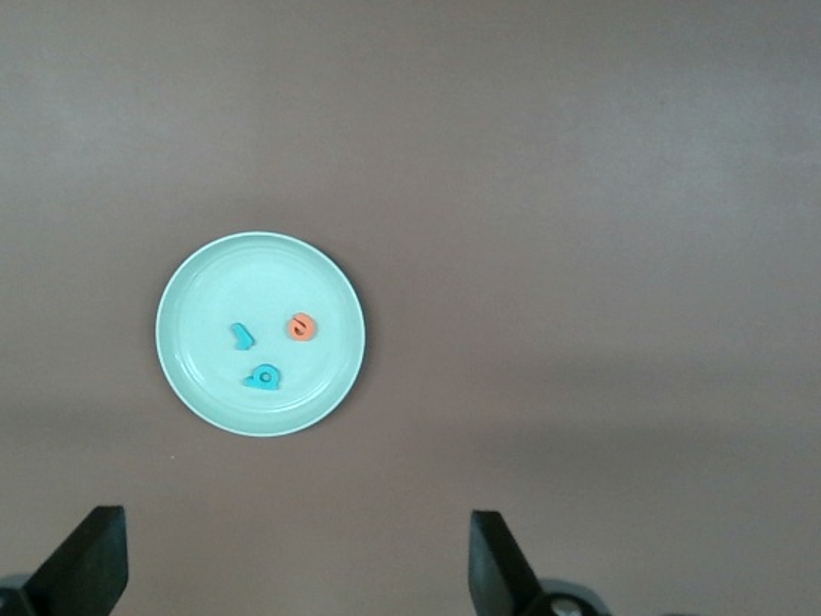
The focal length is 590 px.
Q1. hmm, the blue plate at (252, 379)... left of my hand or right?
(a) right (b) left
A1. (b) left

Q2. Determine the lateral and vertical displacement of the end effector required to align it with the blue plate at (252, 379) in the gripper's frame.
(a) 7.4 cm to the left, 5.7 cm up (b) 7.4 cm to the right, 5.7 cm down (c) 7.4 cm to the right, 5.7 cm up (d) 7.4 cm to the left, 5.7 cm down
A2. (d) 7.4 cm to the left, 5.7 cm down

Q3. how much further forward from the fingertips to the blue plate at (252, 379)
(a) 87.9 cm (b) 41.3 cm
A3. (b) 41.3 cm

